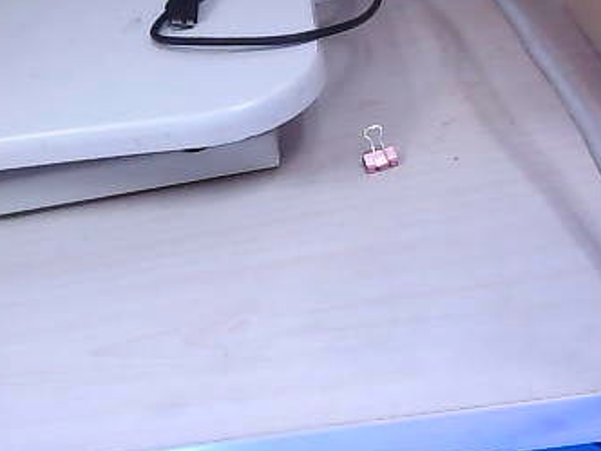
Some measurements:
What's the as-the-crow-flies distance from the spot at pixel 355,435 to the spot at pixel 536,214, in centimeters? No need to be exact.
~13 centimeters
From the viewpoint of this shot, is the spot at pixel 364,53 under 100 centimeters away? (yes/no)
Yes
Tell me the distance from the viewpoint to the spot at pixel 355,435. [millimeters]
About 286 millimeters.
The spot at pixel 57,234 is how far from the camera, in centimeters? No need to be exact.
Roughly 40 centimeters from the viewpoint.
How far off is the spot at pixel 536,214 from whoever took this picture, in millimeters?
The camera is 357 millimeters from the spot at pixel 536,214.
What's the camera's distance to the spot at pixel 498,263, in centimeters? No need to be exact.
34 centimeters from the camera.
